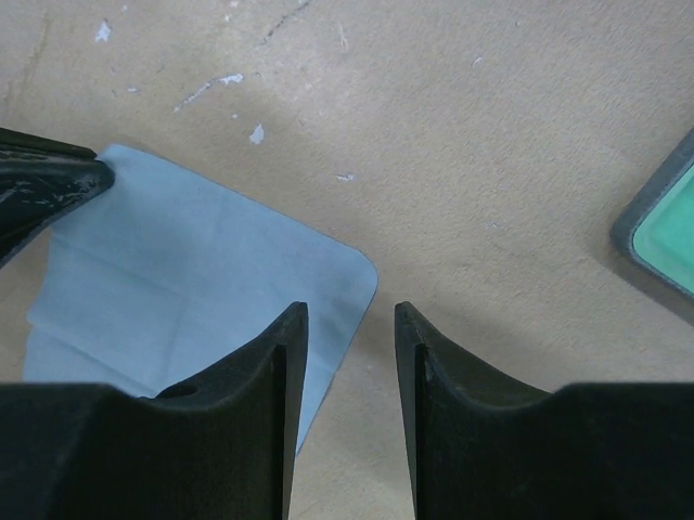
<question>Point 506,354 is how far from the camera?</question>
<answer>It's about 0.161 metres away.</answer>
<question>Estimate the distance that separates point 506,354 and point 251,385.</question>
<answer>~0.114 metres</answer>
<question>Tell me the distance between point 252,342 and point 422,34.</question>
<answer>Somewhere around 0.114 metres.</answer>
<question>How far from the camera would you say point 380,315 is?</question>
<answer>Around 0.166 metres.</answer>
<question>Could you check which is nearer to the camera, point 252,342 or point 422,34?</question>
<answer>The closer one is point 252,342.</answer>
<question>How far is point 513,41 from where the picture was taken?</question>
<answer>Point 513,41 sits about 0.138 metres away.</answer>
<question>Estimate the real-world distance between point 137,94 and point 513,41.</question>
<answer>That's roughly 0.139 metres.</answer>
